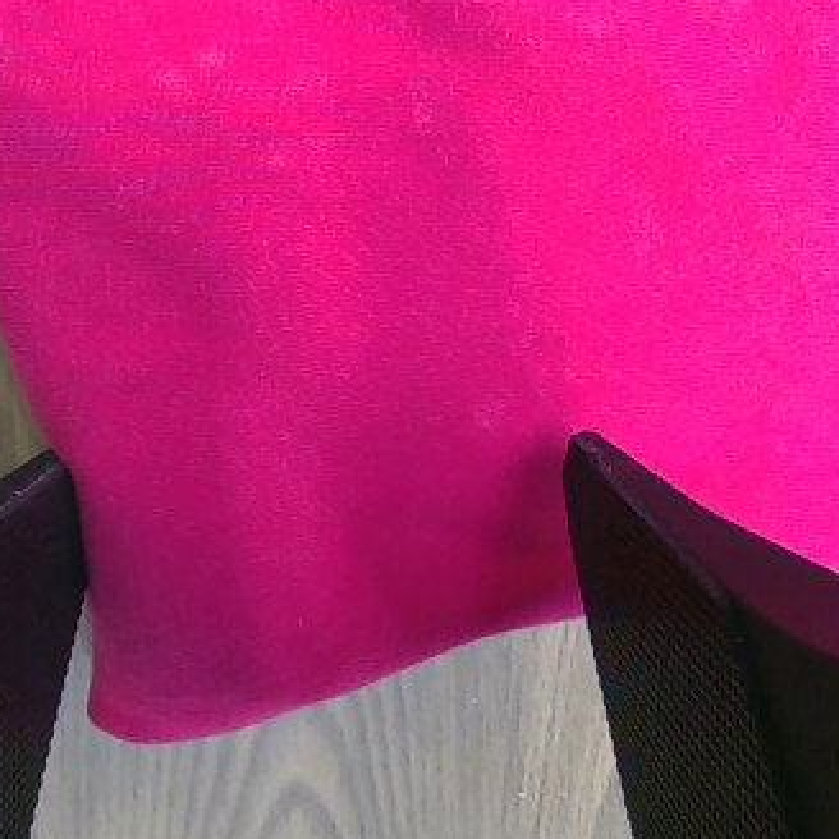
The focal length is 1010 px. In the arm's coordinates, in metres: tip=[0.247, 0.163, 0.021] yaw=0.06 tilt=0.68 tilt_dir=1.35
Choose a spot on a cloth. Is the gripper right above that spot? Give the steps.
Cloth: pixel (451, 88)
Where the gripper would land: (324, 457)
Offset right in the image ≈ 0.019 m
Offset up in the image ≈ 0.053 m
Image right, in the arm's axes = (cos(yaw), sin(yaw)) = (cos(0.06), sin(0.06)) = (0.998, 0.060)
Image up, in the arm's axes = (-sin(yaw), cos(yaw)) = (-0.060, 0.998)
Move = offset right * image right + offset up * image up = 0.019 * (0.998, 0.060) + 0.053 * (-0.060, 0.998) = (0.016, 0.054) m
Goal = tip + move = (0.247, 0.163) + (0.016, 0.054) = (0.263, 0.217) m
Distance to move = sqrt(0.016^2 + 0.054^2) = 0.056 m
Lined up (within 0.02 m)? 0.056 >= 0.02, so no
